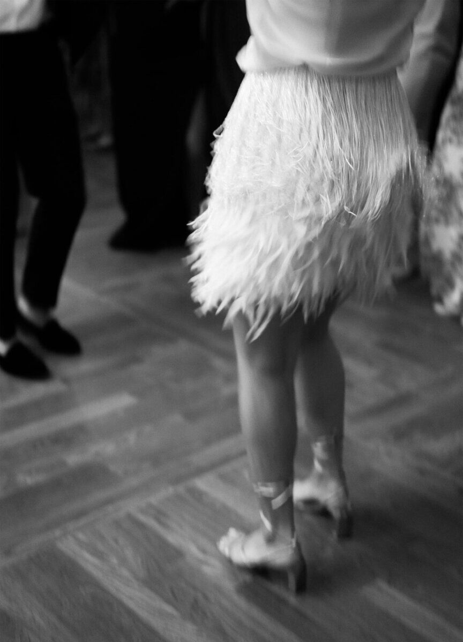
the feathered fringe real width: 0.52 meters.
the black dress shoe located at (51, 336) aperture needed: 0.08 meters.
